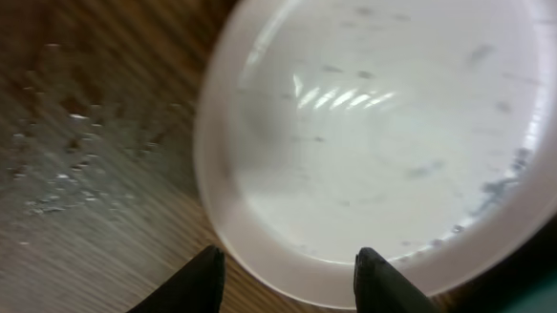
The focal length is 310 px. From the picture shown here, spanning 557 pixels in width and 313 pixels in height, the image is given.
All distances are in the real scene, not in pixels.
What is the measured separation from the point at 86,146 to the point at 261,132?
66 millimetres

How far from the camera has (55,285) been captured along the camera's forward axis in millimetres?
145

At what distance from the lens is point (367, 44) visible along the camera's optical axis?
4.66 inches

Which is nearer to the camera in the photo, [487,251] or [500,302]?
[487,251]

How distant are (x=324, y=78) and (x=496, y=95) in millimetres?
86

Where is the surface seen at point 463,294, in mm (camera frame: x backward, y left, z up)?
(-213, -131, -97)

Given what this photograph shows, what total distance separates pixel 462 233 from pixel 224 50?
6.46 inches

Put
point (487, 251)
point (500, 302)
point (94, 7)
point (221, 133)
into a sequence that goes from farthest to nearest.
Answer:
point (500, 302) → point (487, 251) → point (221, 133) → point (94, 7)

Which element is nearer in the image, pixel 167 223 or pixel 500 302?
pixel 167 223

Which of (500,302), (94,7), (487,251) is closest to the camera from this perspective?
(94,7)

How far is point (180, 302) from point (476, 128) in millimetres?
149

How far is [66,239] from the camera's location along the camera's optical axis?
0.135 meters

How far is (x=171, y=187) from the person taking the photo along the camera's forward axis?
0.133 metres

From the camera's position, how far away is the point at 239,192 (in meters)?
0.137

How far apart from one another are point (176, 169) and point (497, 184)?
0.167 meters

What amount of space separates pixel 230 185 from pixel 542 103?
156 mm

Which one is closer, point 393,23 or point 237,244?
point 393,23

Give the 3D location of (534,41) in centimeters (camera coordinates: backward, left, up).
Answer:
(-13.1, -11.3, 5.1)

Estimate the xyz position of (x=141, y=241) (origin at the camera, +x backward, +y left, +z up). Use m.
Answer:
(-0.143, 0.062, -0.039)

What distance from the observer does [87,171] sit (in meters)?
0.124

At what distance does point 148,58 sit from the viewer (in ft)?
0.361

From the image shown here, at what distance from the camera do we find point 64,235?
0.441 ft

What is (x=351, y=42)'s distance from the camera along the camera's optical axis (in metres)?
0.117
